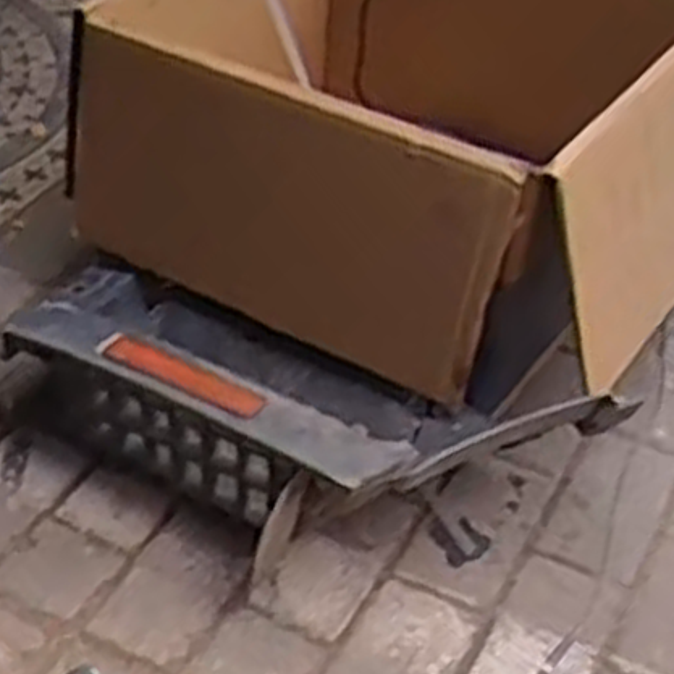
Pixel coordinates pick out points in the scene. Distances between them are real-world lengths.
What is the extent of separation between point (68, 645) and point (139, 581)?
10.2cm

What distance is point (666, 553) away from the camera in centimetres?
115.1

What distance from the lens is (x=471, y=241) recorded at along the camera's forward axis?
3.566 feet

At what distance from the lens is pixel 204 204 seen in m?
1.237

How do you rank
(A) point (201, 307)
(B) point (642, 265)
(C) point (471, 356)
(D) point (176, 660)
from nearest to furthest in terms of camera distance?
(D) point (176, 660) < (C) point (471, 356) < (A) point (201, 307) < (B) point (642, 265)

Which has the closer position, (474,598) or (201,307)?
(474,598)

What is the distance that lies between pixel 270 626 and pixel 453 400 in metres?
0.275

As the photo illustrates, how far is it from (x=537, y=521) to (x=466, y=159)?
1.120 feet

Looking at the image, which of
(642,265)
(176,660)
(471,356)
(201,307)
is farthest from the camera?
(642,265)

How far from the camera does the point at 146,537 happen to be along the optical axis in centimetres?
112.4

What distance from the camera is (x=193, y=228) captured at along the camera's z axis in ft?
4.153

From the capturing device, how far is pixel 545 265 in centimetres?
110.5

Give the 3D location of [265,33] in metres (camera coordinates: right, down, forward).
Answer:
(-0.079, -0.326, 1.402)

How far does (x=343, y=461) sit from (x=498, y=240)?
0.253 m

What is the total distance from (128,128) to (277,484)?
16.14 inches

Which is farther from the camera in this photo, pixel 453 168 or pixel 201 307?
pixel 201 307

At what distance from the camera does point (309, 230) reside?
1.185 meters

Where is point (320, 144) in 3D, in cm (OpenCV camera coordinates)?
(-1.5, -16.5, 111.5)

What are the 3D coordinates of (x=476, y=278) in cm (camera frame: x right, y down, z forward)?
(11.8, -4.8, 110.5)

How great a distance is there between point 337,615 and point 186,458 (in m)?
0.190

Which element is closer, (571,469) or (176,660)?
(176,660)

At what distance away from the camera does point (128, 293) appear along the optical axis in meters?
1.244

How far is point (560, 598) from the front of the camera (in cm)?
111.0
